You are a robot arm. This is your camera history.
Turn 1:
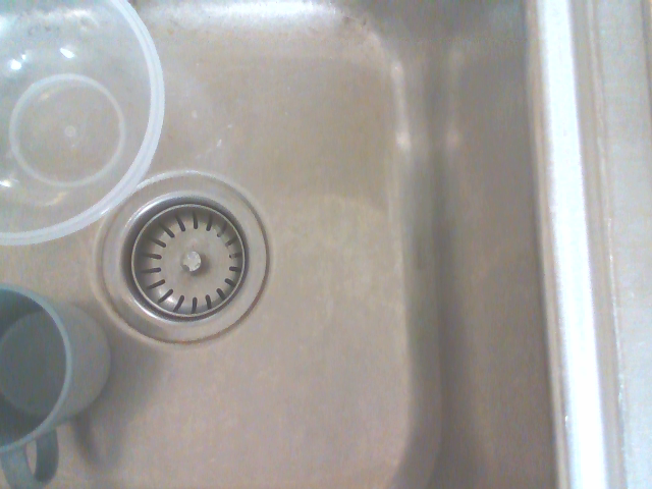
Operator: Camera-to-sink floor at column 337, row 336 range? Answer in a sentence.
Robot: The sink floor at column 337, row 336 sits about 39.4 centimetres away.
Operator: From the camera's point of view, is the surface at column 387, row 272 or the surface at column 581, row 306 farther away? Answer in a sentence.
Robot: The surface at column 387, row 272 is the farther one.
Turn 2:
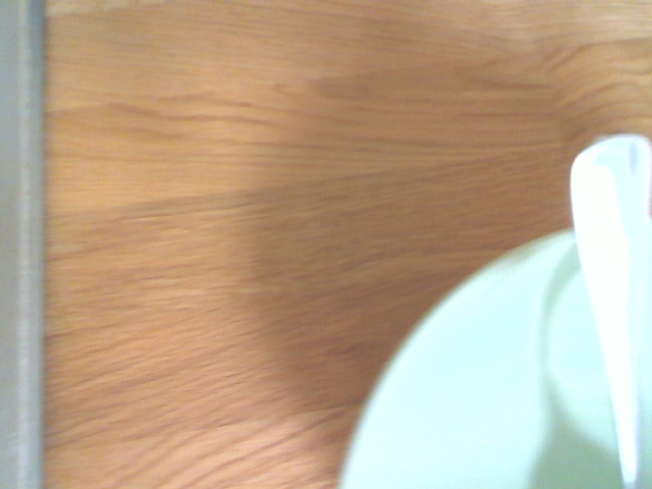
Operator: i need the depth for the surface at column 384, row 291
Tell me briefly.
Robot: Roughly 26.1 centimetres from the viewpoint.
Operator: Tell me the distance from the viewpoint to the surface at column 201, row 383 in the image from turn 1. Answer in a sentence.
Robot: It's roughly 39.2 centimetres from the lens.
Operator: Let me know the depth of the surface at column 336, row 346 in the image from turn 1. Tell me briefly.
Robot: Around 39.3 centimetres.
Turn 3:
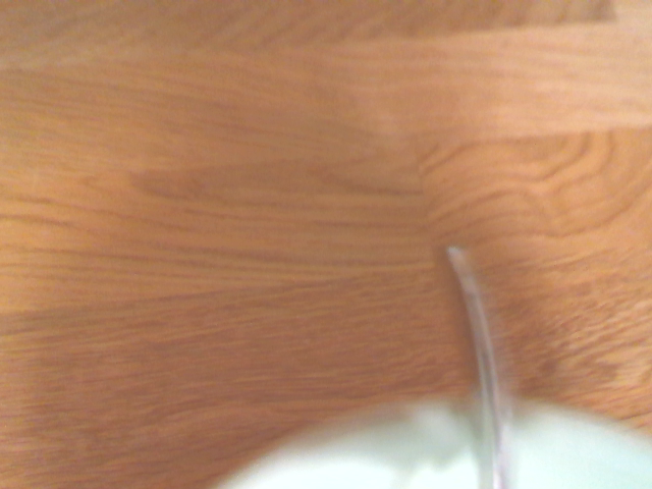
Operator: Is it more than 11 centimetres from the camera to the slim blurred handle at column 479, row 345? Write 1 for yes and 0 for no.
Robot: 1
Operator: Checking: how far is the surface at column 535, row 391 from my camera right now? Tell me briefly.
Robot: 21.6 centimetres, roughly.
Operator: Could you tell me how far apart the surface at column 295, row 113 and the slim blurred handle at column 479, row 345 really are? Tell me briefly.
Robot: Roughly 11.1 centimetres.
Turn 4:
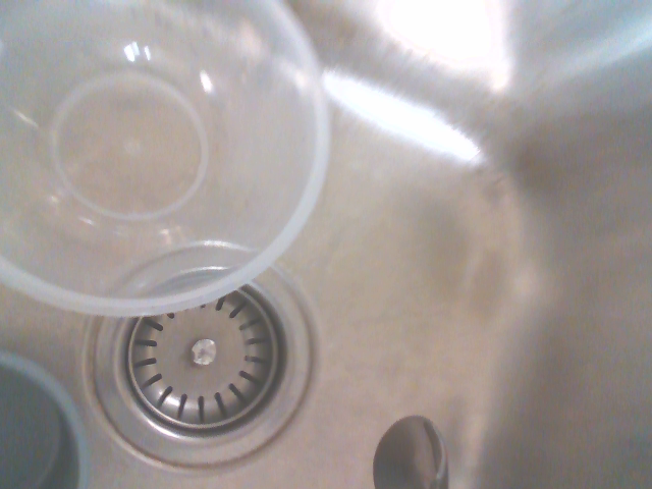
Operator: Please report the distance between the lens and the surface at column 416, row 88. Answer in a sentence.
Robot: Its depth is about 32.8 centimetres.
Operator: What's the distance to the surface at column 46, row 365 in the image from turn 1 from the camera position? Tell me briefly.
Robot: Roughly 38.6 centimetres.
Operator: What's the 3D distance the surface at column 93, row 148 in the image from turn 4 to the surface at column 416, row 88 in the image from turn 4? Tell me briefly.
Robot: Around 16.5 centimetres.
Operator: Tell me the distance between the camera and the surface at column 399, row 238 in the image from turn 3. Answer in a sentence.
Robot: It's roughly 22.9 centimetres from the lens.
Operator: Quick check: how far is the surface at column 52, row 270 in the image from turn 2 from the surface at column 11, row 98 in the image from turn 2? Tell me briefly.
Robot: Approximately 8.1 centimetres.
